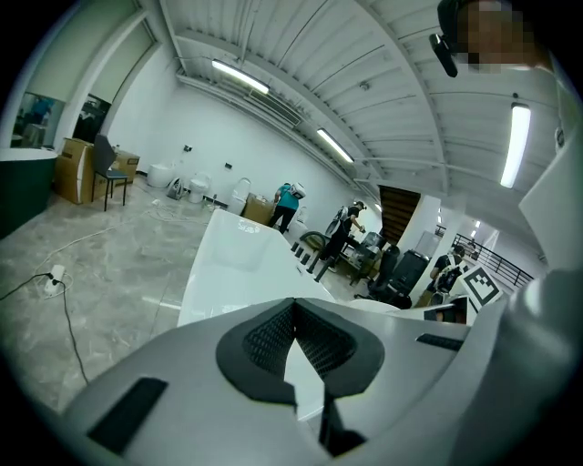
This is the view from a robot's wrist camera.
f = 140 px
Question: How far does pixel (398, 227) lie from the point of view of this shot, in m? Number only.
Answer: 3.977

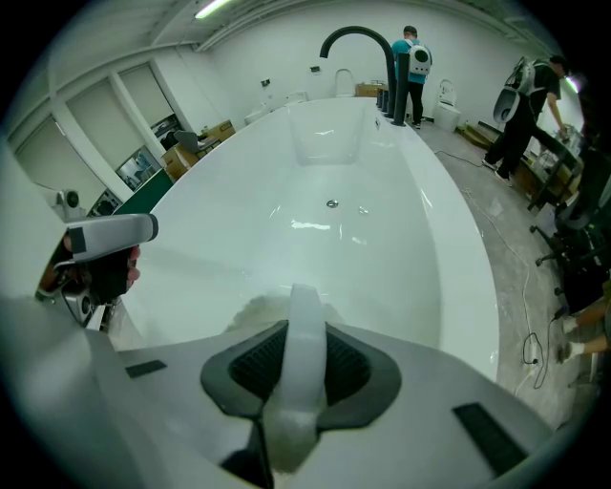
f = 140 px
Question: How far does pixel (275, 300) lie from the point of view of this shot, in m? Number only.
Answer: 0.558

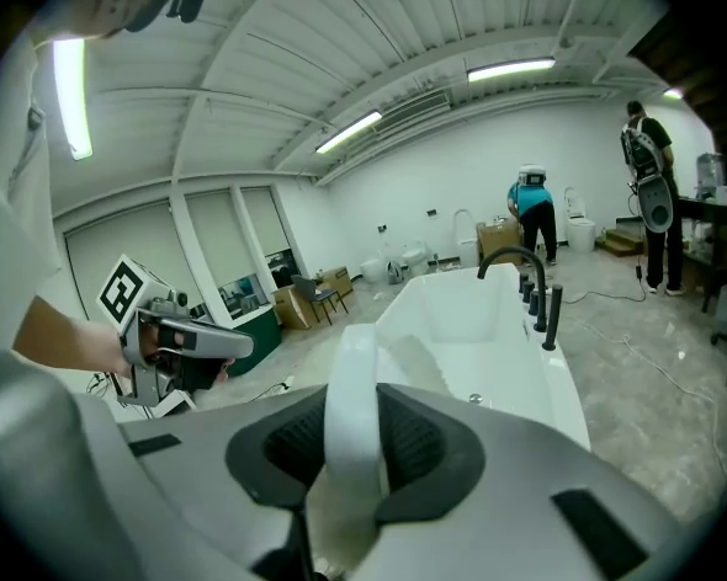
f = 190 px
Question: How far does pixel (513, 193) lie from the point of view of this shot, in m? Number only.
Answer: 1.977

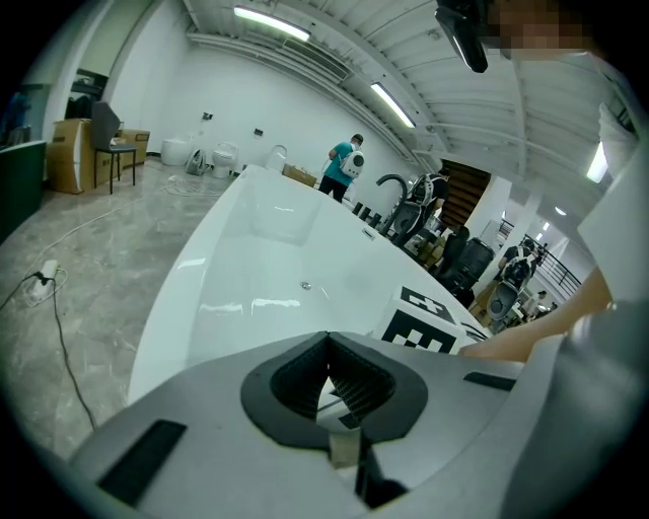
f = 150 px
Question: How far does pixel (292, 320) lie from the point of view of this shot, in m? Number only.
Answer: 0.630

